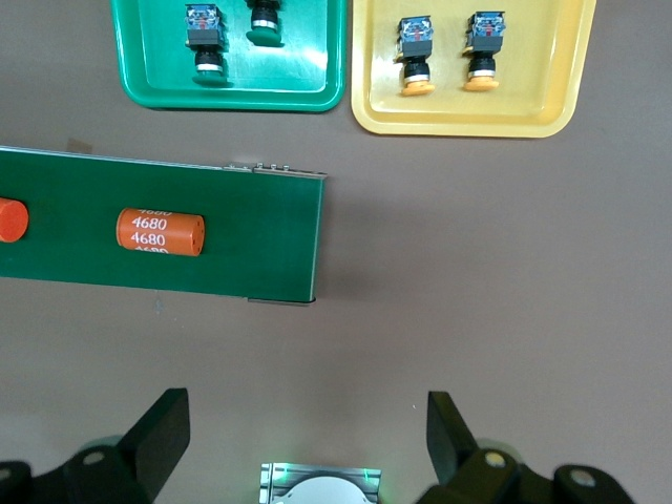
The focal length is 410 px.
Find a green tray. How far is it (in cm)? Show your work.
Location: (299, 76)
Opposite edges: (118, 56), (344, 56)
Apparent size = 344 − 118 = 226 px
Real size ≈ 25.3 cm
Distance from the camera = focal length × real size ÷ apparent size = 410 × 25.3 ÷ 226 = 45.9 cm
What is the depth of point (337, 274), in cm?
55.8
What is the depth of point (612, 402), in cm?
63.8
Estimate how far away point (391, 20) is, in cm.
46.2
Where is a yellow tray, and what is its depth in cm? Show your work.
Location: (540, 60)
Opposite edges: (352, 68), (582, 68)
Apparent size = 582 − 352 = 230 px
Real size ≈ 26.4 cm
Distance from the camera = focal length × real size ÷ apparent size = 410 × 26.4 ÷ 230 = 47.1 cm
